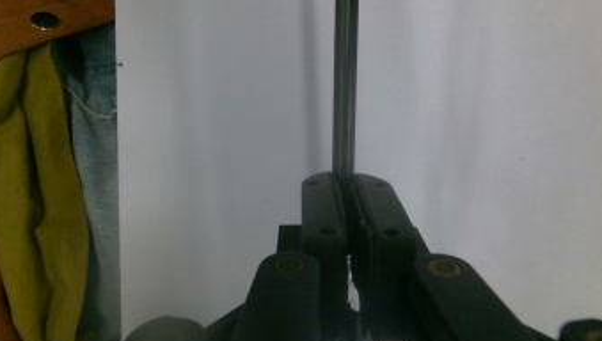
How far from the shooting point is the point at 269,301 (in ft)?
0.196

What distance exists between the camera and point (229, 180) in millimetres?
176

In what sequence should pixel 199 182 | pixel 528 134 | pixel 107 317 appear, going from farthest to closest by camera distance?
pixel 107 317 → pixel 199 182 → pixel 528 134

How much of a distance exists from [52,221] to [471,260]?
232 mm

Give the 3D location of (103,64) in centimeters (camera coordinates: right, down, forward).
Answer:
(-14.1, -7.6, 28.0)

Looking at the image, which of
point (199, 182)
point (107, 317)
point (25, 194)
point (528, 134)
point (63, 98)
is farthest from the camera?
point (107, 317)

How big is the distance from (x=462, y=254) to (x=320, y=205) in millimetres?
99

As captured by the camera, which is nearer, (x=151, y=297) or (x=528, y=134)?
(x=528, y=134)

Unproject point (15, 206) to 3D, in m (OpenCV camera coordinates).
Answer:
(-0.161, 0.021, 0.218)

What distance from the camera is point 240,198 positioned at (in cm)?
17.5

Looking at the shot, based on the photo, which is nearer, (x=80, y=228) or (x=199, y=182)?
(x=199, y=182)

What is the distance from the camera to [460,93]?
16.0 cm

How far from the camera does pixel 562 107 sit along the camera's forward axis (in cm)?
15.3

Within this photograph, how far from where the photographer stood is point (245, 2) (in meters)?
0.176

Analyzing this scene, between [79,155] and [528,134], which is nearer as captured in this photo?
[528,134]

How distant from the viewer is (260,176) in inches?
6.85

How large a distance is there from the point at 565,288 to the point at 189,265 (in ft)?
0.531

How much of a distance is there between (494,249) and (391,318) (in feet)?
0.341

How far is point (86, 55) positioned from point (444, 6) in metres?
0.247

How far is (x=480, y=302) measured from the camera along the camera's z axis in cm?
5.9

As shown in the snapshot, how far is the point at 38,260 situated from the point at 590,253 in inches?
11.04

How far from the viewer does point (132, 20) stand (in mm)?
184

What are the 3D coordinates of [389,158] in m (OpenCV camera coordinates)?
(0.038, -0.005, 0.165)
